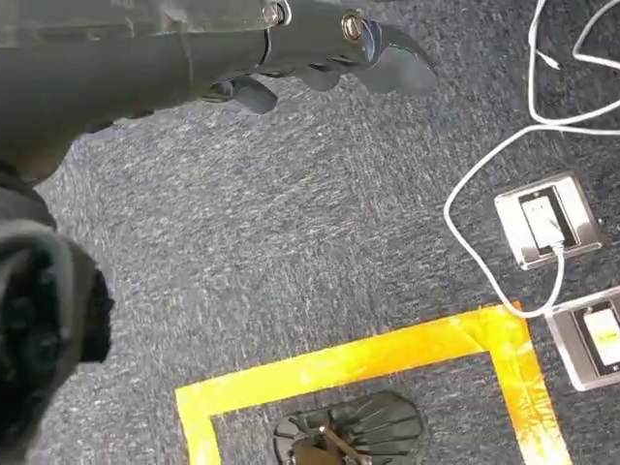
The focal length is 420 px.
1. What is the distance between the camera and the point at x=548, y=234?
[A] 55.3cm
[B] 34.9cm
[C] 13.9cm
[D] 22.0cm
[A]
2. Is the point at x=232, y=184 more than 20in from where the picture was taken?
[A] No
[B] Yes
[B]
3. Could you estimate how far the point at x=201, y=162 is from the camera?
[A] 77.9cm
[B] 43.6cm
[A]
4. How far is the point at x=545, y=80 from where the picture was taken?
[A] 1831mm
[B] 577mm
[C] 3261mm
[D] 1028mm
[B]
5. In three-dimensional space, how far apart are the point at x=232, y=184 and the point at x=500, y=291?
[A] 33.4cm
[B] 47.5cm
[B]
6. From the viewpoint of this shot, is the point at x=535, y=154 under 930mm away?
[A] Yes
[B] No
[A]
